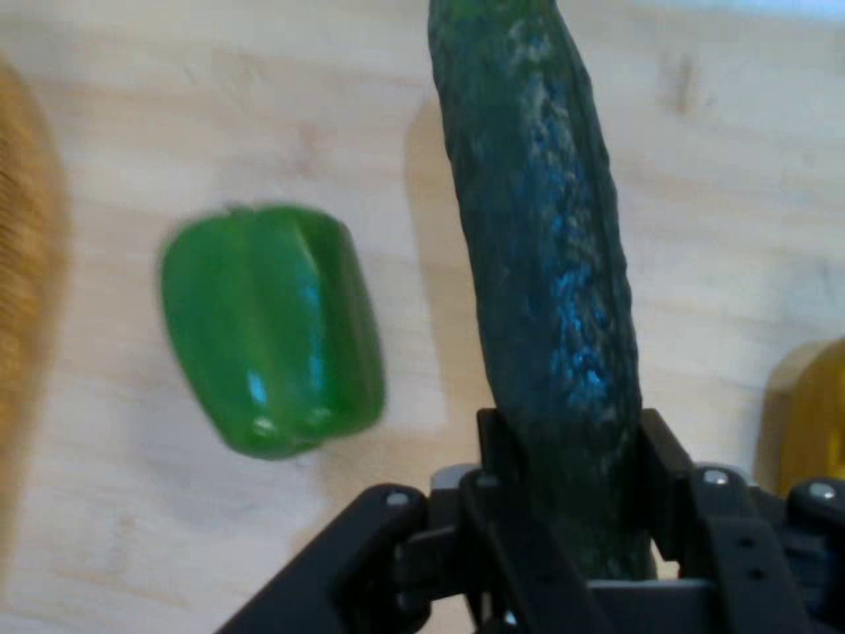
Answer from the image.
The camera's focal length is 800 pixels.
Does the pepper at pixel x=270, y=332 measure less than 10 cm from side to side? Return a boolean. True
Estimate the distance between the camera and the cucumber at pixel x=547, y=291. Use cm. About 15.8 cm.
